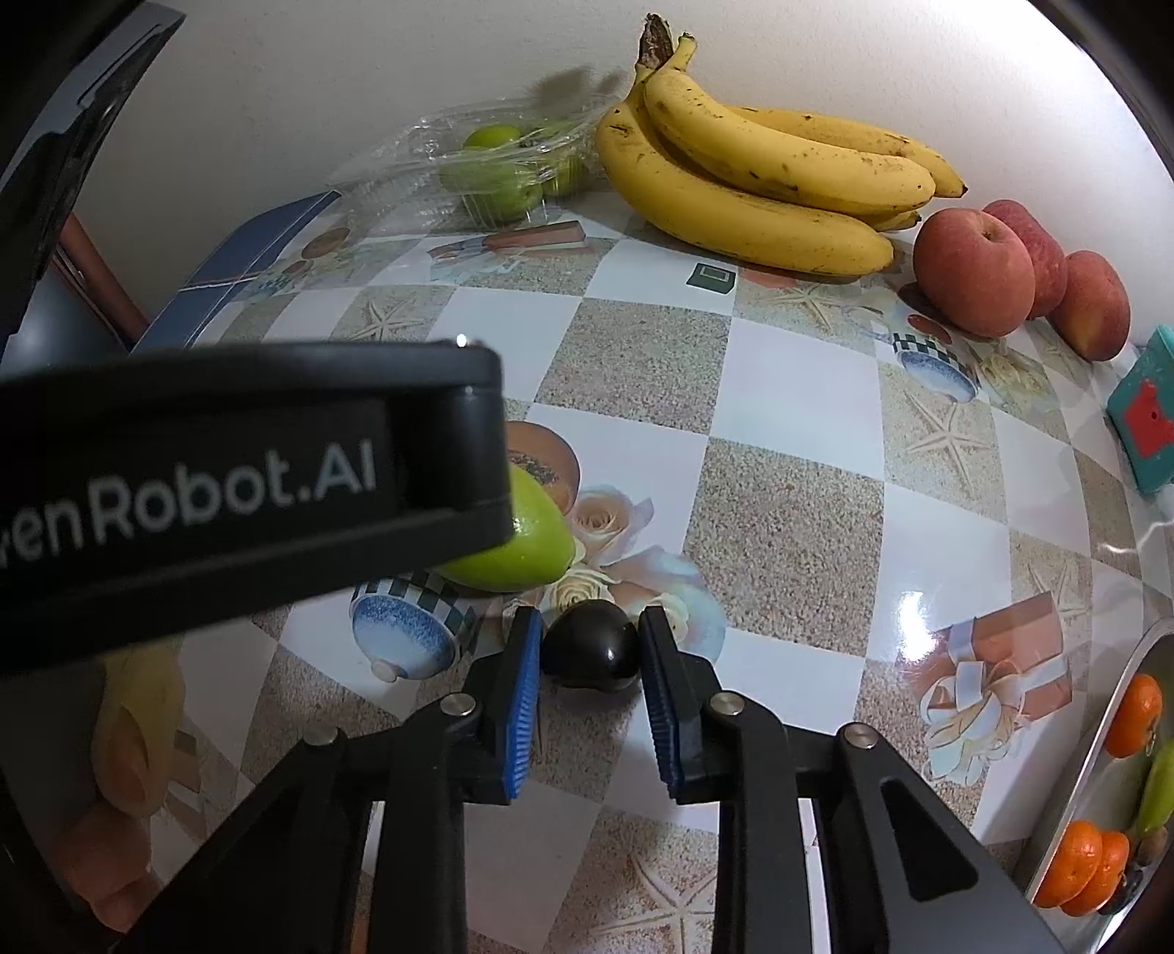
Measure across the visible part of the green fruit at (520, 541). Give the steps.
Actual size ~ 3.1 cm
Edge pixels: (486, 590), (551, 499)
Apparent size = sqrt((551 - 486)**2 + (590 - 499)**2) = 112 px
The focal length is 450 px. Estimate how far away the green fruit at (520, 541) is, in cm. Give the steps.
Depth = focal length * actual size / apparent size = 450 * 3.1 / 112 = 12.5 cm
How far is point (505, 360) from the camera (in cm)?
17.8
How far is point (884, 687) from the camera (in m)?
0.108
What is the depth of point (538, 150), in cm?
18.5
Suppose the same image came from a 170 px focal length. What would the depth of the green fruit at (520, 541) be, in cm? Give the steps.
Depth = focal length * actual size / apparent size = 170 * 3.1 / 112 = 4.7 cm
